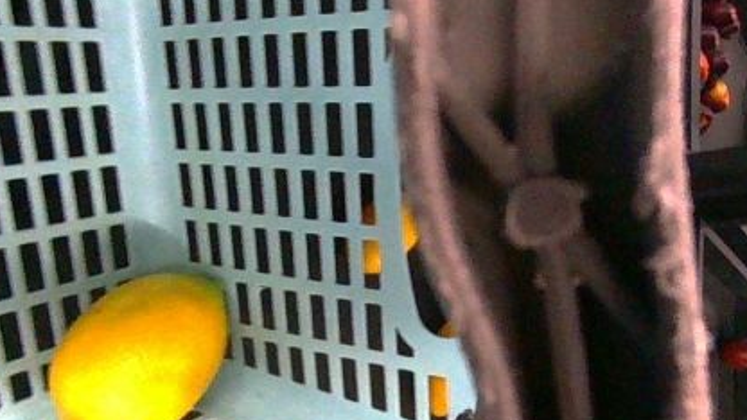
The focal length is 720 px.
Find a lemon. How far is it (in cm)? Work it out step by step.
Position in the image: (140, 358)
Edge pixels: (52, 358), (223, 358)
Span in the image = 223 - 52 = 171 px
True span: about 7.0 cm
Distance from the camera = focal length * true span / span in the image = 720 * 7.0 / 171 = 29.5 cm
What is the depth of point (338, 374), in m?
0.309
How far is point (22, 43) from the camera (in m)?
0.281
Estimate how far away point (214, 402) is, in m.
0.338
